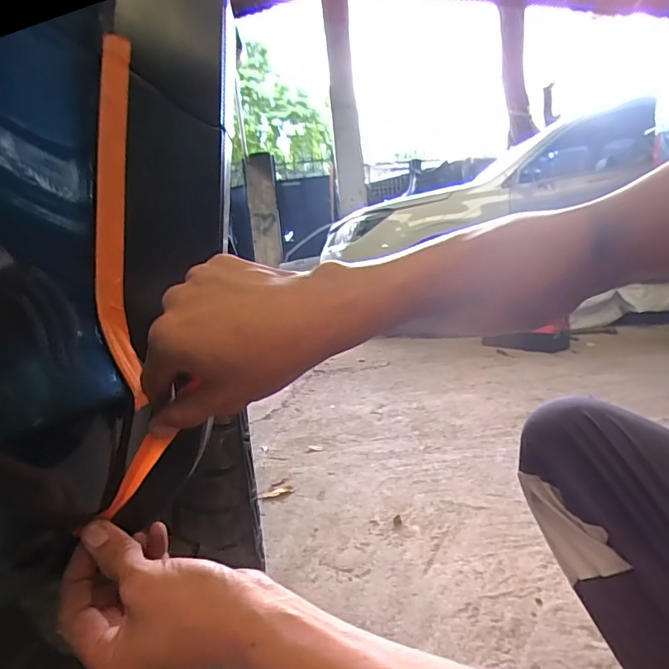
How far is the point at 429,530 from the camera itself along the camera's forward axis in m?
1.04

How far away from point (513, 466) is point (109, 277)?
49.36 inches

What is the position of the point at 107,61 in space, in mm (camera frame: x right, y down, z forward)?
(-153, -185, 330)

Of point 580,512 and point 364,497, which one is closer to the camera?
point 580,512

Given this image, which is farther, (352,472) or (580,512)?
(352,472)

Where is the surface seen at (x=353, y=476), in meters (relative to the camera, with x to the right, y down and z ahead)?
(0.054, 0.397, 1.360)

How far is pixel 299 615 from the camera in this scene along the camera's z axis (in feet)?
0.90

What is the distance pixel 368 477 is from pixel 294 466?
0.799 feet

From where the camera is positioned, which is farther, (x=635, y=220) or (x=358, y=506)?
(x=358, y=506)

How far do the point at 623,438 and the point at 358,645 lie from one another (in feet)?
0.96

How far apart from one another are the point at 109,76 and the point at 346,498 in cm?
109.7

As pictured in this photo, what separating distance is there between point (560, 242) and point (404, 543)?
0.83 m

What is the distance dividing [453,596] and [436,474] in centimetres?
49.8

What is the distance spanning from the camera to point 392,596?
2.798 feet

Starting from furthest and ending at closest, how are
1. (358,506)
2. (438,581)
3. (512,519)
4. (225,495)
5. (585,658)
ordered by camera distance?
(358,506), (512,519), (438,581), (585,658), (225,495)

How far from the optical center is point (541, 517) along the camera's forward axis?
48.4 centimetres

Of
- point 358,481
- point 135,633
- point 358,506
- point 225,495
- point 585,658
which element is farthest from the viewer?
point 358,481

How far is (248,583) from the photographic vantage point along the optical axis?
0.963 ft

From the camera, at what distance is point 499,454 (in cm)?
142.4

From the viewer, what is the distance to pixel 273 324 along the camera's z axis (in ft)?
0.87

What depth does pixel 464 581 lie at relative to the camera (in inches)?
34.18

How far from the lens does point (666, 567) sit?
372 millimetres

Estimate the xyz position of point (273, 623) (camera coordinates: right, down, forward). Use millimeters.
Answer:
(-33, 158, 267)
